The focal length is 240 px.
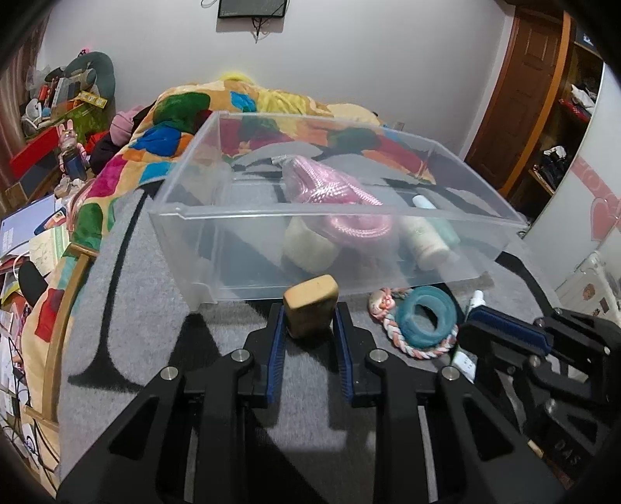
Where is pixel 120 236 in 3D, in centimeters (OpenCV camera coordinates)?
(-16.5, -1.2, 15.7)

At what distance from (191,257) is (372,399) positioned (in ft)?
0.309

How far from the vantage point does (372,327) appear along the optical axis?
0.142 meters

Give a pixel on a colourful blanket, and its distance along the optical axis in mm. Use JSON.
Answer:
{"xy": [186, 116], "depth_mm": 482}

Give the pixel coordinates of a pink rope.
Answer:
[334,190]

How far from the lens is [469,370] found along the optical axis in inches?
4.44

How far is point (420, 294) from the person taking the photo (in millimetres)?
139

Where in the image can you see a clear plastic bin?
[349,211]

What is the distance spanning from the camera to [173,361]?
0.105 m

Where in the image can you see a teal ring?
(425,316)

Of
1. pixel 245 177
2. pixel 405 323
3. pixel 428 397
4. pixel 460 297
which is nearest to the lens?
pixel 428 397

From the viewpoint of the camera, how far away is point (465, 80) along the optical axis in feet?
4.426

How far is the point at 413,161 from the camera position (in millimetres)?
256

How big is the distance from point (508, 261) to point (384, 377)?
10.13 inches

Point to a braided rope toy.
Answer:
[388, 306]

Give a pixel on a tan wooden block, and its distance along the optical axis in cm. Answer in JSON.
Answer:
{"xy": [311, 304], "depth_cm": 10.3}

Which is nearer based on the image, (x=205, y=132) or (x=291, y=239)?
(x=291, y=239)

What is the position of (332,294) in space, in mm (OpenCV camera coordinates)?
(10, 19, 106)

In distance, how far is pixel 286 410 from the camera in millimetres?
100

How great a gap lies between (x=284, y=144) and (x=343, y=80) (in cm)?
159.4

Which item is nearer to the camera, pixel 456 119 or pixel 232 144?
pixel 232 144

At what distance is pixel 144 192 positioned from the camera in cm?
20.4

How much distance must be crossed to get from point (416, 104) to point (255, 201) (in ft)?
6.564
